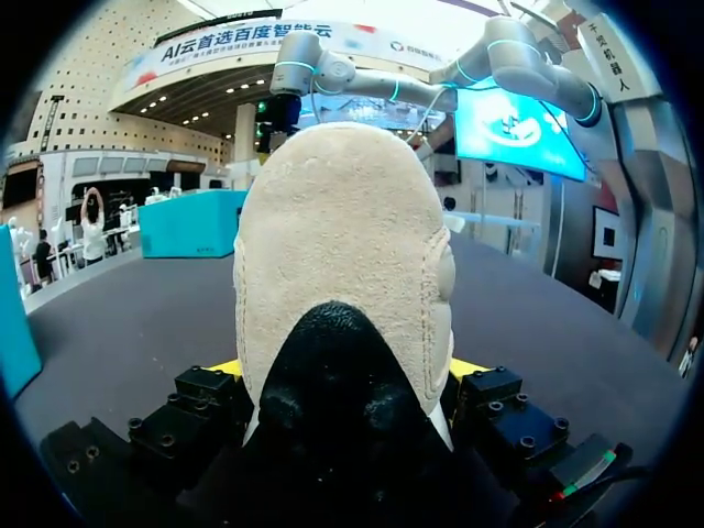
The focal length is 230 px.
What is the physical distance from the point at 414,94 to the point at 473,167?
4732 mm

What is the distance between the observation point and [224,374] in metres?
0.073

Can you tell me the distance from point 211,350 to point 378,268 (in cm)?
15.9

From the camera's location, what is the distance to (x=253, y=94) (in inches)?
202.24

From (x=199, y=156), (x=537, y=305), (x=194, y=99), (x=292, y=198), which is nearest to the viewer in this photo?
(x=292, y=198)

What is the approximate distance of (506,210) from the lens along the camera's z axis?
3227 millimetres

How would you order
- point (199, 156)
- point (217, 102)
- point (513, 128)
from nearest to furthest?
point (513, 128) → point (217, 102) → point (199, 156)

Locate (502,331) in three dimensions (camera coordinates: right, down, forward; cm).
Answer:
(13.8, 5.6, 17.3)

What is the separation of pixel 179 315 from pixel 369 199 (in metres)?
0.239

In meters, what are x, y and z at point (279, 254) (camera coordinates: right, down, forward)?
(-0.018, -0.004, 0.059)

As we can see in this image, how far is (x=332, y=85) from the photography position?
0.470 m

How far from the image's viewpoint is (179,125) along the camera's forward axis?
529.1cm

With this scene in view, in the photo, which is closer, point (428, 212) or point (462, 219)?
point (428, 212)

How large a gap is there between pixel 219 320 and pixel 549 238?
6.436ft

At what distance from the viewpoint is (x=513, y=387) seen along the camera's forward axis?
59 millimetres

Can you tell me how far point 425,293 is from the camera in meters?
0.058

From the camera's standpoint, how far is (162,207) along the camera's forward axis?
1.312ft

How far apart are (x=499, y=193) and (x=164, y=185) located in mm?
8445

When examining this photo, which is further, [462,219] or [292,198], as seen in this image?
[462,219]

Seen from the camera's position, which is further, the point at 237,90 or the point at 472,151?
the point at 237,90

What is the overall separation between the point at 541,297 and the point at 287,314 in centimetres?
32.9

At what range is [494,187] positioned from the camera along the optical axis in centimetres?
353.0

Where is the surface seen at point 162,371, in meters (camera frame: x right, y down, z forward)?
(-0.135, 0.073, 0.115)
